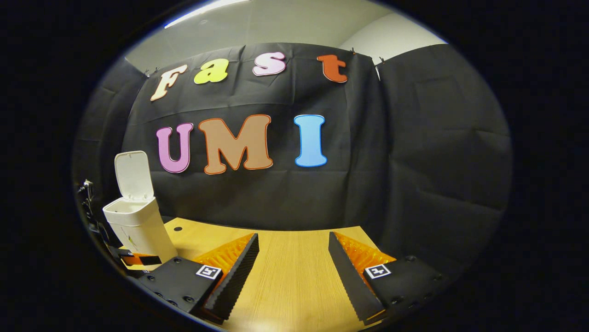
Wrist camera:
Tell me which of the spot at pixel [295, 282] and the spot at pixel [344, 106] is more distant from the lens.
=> The farther one is the spot at pixel [344, 106].
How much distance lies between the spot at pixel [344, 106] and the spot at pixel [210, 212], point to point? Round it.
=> The distance is about 100 centimeters.
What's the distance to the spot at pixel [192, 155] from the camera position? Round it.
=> Depth: 68 centimeters.
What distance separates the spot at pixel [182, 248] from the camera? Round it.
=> Close to 47 centimeters.
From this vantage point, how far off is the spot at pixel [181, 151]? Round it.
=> Depth: 67 centimeters.
